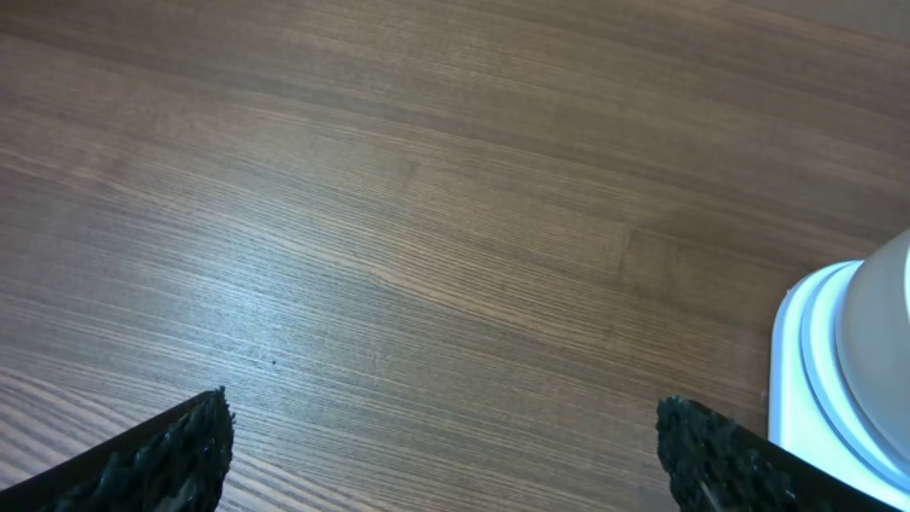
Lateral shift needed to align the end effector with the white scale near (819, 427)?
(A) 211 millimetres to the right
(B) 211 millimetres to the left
(A)

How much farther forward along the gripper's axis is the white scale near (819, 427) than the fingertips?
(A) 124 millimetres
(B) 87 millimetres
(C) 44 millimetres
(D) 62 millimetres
(A)

